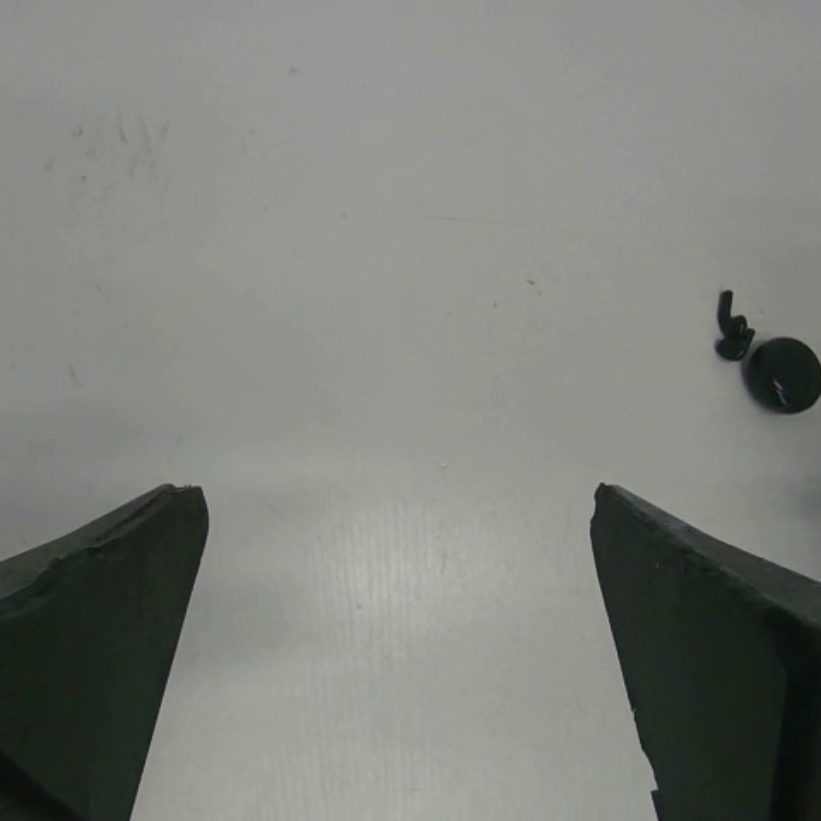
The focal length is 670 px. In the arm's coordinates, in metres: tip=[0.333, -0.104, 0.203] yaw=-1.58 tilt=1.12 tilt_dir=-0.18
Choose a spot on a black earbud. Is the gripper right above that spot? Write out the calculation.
Black earbud: at (780, 372)
Spot straight below the gripper: (273, 533)
Gap right in the image ≈ 0.304 m
Gap up in the image ≈ 0.102 m
Image right, in the arm's axes = (cos(yaw), sin(yaw)) = (cos(-1.58), sin(-1.58)) = (-0.009, -1.000)
Image up, in the arm's axes = (-sin(yaw), cos(yaw)) = (1.000, -0.009)
Move = gap right · image right + gap up · image up = 0.304 · (-0.009, -1.000) + 0.102 · (1.000, -0.009) = (0.099, -0.305) m
Target = tip + move = (0.333, -0.104) + (0.099, -0.305) = (0.432, -0.409) m
Length of the move = √(0.099² + (-0.305)²) = 0.321 m
Lined up (within 0.02 m)? 0.321 ≥ 0.02, so no
